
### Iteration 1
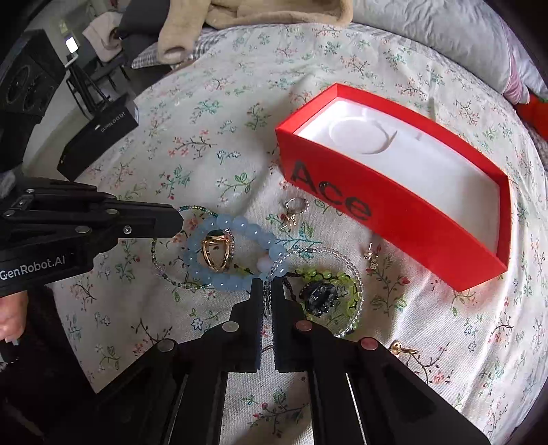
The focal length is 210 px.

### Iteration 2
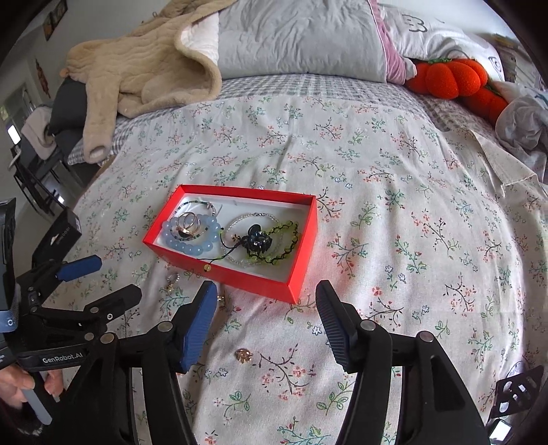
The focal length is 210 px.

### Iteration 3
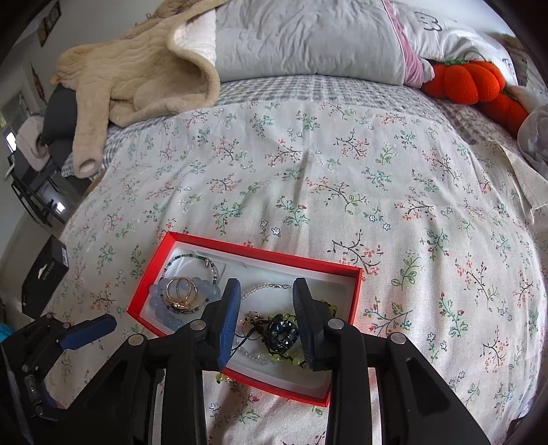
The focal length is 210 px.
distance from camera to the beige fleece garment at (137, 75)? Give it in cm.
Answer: It's 57.0 centimetres away.
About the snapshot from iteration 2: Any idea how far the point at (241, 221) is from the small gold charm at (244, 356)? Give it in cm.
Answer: Around 14.1 centimetres, point to point.
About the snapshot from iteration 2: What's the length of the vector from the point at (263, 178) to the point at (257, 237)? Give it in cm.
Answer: Straight line: 13.8 centimetres.
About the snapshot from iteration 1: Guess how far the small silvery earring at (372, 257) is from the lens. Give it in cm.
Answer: Roughly 14.1 centimetres.
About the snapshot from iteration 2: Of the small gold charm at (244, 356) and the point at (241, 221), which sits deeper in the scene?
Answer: I think the point at (241, 221).
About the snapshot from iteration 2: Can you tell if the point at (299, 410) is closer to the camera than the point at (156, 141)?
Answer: Yes
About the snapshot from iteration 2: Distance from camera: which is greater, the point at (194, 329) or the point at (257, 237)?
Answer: The point at (257, 237) is farther.
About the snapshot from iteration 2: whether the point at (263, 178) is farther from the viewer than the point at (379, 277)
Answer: Yes
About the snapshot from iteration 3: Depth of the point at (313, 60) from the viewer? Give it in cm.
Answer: Somewhere near 43.7 centimetres.
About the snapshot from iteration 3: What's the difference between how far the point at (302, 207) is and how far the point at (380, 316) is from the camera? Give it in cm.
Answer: The point at (302, 207) is 7.8 centimetres farther back.
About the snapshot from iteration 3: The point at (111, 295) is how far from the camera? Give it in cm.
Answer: The point at (111, 295) sits about 21.8 centimetres away.
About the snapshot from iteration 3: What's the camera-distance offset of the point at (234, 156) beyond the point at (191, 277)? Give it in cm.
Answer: It's 17.1 centimetres deeper.
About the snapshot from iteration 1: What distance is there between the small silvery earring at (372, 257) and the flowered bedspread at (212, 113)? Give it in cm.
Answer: I'd say 24.7 centimetres.
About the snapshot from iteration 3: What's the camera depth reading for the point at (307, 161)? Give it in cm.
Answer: The camera is 30.3 centimetres from the point at (307, 161).
